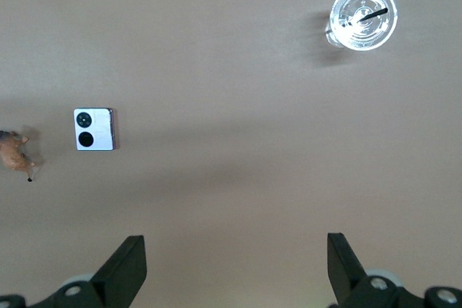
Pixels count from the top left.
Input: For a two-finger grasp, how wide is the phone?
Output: The width of the phone is 3.3 in.
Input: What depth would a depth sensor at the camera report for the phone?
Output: The phone sits 24.5 in from the camera.
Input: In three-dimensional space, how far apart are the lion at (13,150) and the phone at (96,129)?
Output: The direct distance between the lion and the phone works out to 6.9 in.
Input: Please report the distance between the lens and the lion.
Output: The distance from the camera to the lion is 24.5 in.
